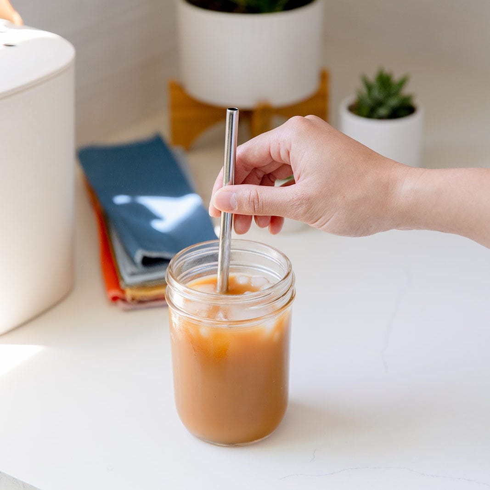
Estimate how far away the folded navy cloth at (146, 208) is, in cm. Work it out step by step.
Edges: (107, 145), (169, 260)
Physical span ≈ 12.4 cm
Span in pixels = √((169 − 107)² + (260 − 145)²) = 131 px
Focal length ≈ 1180 px
Depth = focal length × physical span ÷ span in pixels = 1180 × 12.4 ÷ 131 = 111.7 cm
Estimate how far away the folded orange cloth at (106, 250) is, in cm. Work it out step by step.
Edges: (85, 186), (164, 290)
Physical span ≈ 11.1 cm
Span in pixels = √((164 − 85)² + (290 − 186)²) = 131 px
Depth = focal length × physical span ÷ span in pixels = 1180 × 11.1 ÷ 131 = 100.0 cm
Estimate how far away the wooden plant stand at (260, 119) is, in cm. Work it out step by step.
Edges: (169, 116), (329, 104)
Physical span ≈ 17.4 cm
Span in pixels = √((329 − 169)² + (116 − 104)²) = 160 px
Depth = focal length × physical span ÷ span in pixels = 1180 × 17.4 ÷ 160 = 128.3 cm
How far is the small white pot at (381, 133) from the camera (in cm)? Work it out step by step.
Edges: (339, 124), (422, 138)
Physical span ≈ 8.3 cm
Span in pixels = √((422 − 339)² + (138 − 124)²) = 84 px
Depth = focal length × physical span ÷ span in pixels = 1180 × 8.3 ÷ 84 = 116.6 cm
